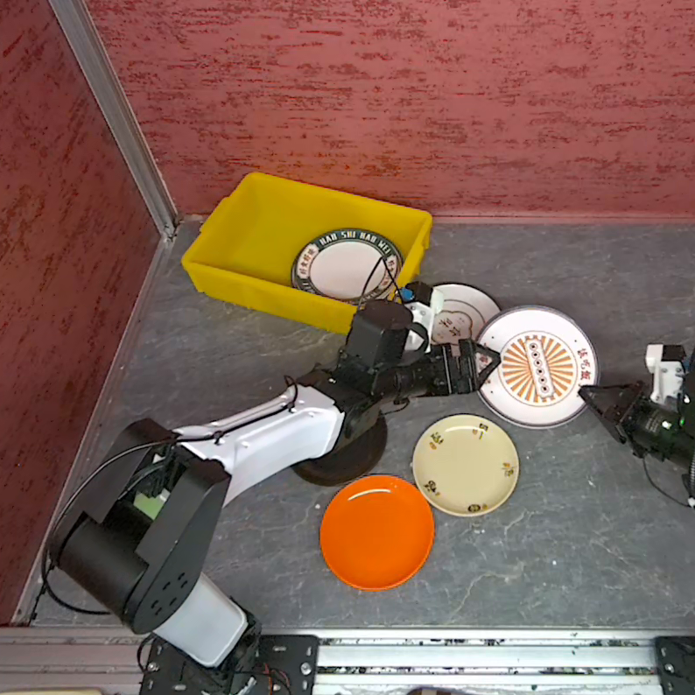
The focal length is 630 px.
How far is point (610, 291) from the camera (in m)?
1.146
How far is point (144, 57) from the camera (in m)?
1.015
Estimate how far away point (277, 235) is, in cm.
118.7
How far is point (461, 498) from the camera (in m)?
0.881
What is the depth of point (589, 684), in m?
0.747
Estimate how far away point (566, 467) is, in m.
0.929
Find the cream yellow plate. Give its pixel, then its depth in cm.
(465, 464), 91.7 cm
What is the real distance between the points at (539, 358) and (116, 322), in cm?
74.5
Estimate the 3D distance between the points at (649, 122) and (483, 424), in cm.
60.2
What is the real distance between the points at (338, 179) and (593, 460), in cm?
68.1
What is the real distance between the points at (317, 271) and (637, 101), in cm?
62.4
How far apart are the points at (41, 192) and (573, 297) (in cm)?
84.9
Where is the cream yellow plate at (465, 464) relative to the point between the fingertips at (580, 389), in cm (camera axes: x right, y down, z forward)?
-15.9, 11.5, 3.6
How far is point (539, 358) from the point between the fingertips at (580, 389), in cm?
7.1
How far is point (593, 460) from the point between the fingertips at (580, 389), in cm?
12.9
